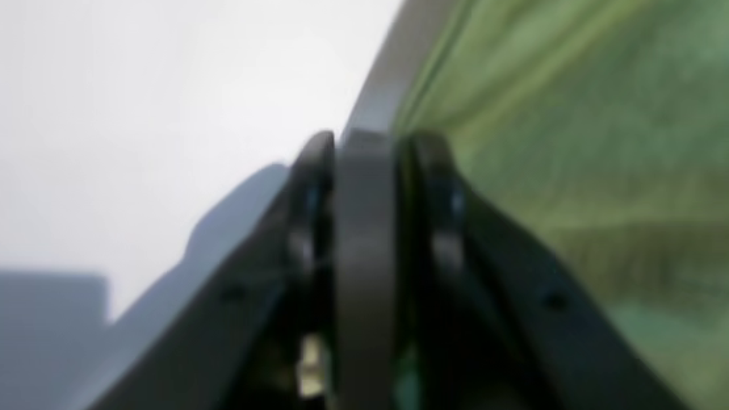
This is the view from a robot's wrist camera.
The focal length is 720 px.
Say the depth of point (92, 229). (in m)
0.125 m
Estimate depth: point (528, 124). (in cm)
12.2 cm
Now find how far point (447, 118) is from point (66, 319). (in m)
0.073 m
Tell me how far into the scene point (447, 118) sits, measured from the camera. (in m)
0.119 m
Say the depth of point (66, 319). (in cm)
12.4 cm
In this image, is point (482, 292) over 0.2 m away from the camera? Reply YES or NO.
NO
